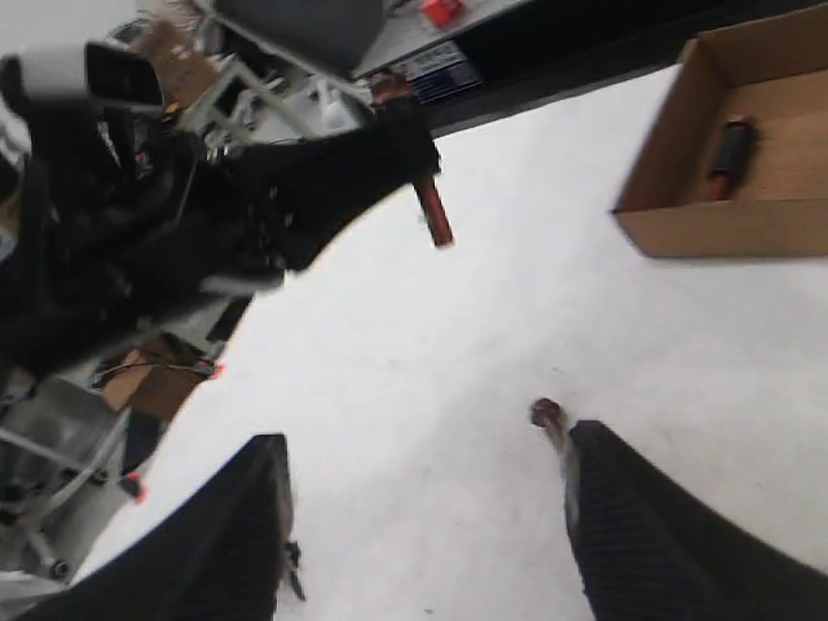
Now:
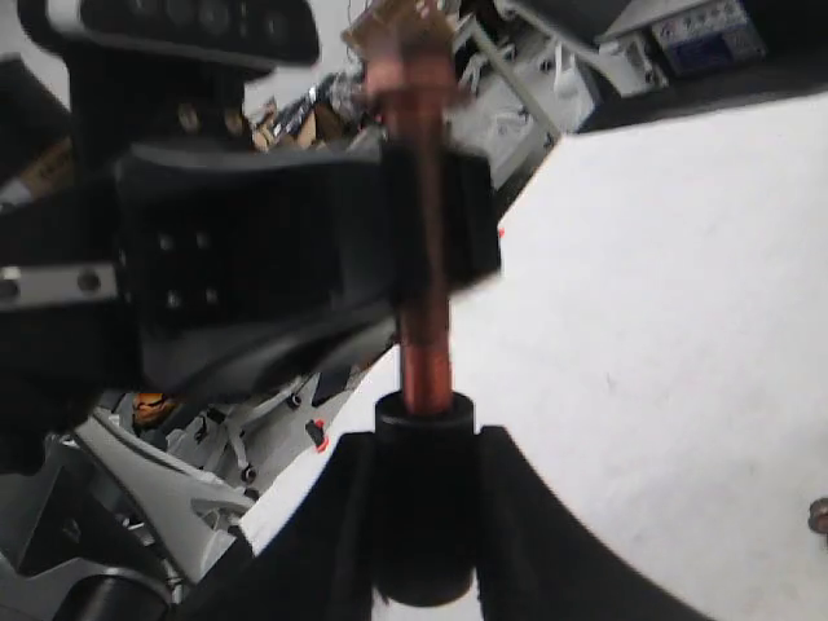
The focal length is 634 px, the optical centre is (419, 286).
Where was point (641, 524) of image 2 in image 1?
[426, 458]
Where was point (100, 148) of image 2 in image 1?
moved
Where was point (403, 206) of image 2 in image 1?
moved
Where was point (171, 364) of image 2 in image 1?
moved
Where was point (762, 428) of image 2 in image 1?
[499, 365]
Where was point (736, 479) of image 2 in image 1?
[486, 405]
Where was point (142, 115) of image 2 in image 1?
moved
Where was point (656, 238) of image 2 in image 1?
[416, 239]
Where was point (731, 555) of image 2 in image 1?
[487, 459]
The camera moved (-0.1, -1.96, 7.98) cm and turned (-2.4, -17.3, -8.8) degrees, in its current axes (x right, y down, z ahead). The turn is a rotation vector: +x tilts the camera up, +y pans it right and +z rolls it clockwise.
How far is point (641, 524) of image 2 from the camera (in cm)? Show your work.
Match in image 1: (426, 458)
Lens distortion: small
Without the rotation = (426, 458) rotated by (2.4, 17.3, 8.8) degrees = (596, 451)
Shift in y = 451 - 524 = -73 px
Pixels from centre = 451 - 286 = 165 px
Depth = (focal length * move down - pixels from centre * move ahead) / shift = (634 * (-1.96) - 165 * 7.98) / (-73) = (-1242.64 - 1316.7) / (-73) = -2559.34 / (-73) = 35.1 cm
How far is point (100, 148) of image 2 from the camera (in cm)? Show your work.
Match in image 1: it moved, so can't triangulate
Estimated depth ~ 16.3 cm
